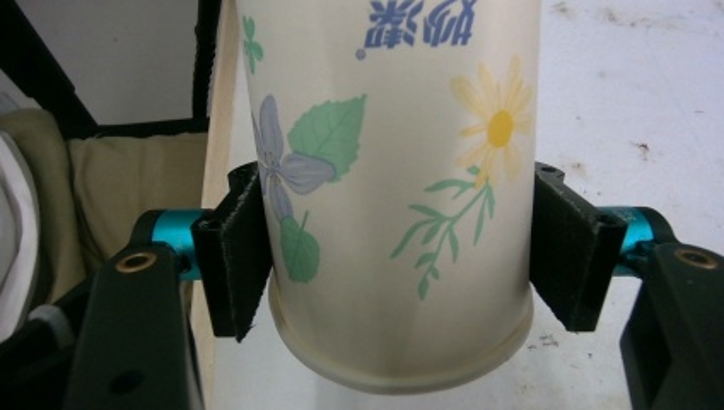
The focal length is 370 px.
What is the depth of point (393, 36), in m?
0.06
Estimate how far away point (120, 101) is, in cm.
101.3
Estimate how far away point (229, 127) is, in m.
0.23
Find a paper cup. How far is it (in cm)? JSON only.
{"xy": [393, 81], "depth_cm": 6.5}
